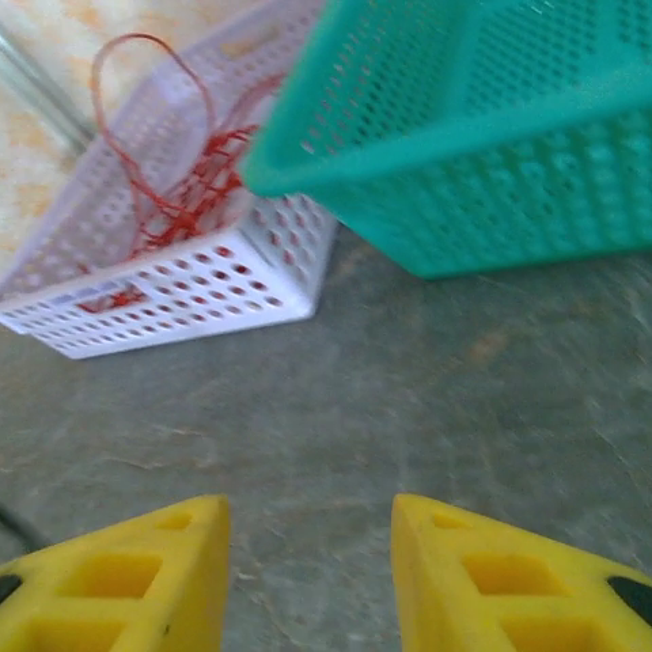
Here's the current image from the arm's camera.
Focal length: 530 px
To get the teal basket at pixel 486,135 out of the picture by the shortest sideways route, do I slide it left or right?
right
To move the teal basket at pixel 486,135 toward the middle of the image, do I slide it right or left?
left
